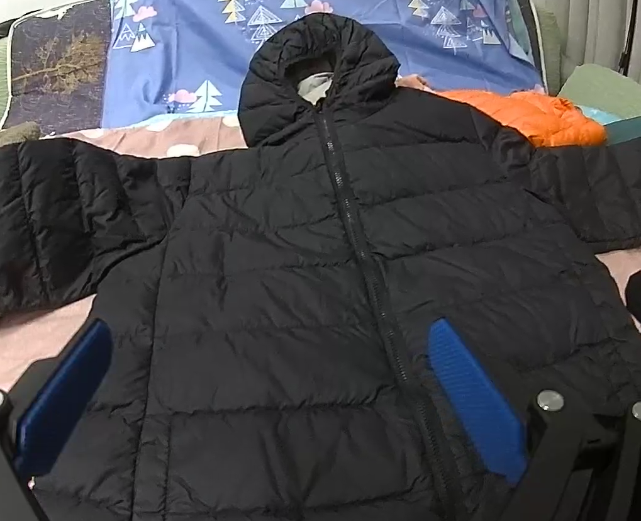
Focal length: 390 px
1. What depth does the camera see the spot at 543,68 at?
about 115.8 cm
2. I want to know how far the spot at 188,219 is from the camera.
about 40.6 cm
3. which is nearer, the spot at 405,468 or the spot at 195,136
the spot at 405,468
